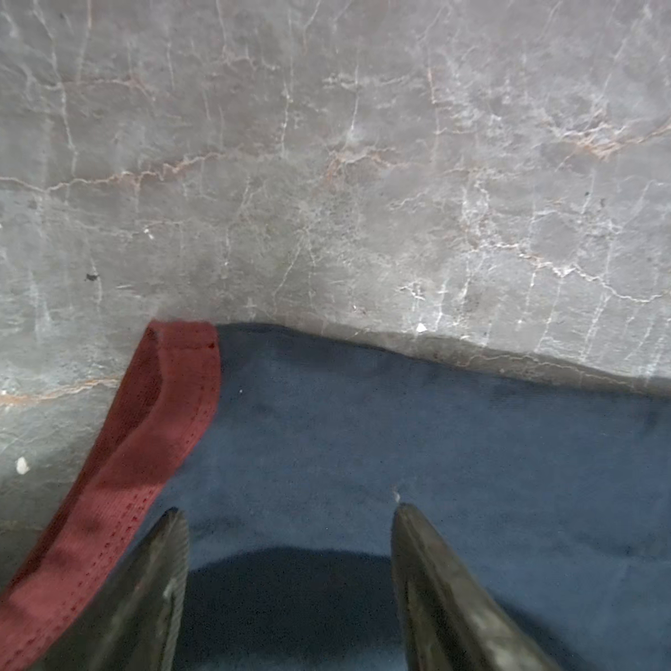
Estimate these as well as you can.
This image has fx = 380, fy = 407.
### Tell me whether the jaws would still fall short of the navy cloth at pixel [633, 515] once pushed 9 centimetres along their axis.
no

### How far does the arm still need to advance before the fingertips are even with the maroon-trimmed strap at pixel [99, 539]? In centimeters, please.
The maroon-trimmed strap at pixel [99, 539] is 0.9 centimetres ahead.

### How far across, left or right, is the navy cloth at pixel [633, 515] from the jaws? In centimeters, please.
Estimate: 14.0 centimetres to the right.

### How far must I translate sideways so my jaws align with the maroon-trimmed strap at pixel [99, 539]? In centimeters, please.
Probably 5.3 centimetres to the left.

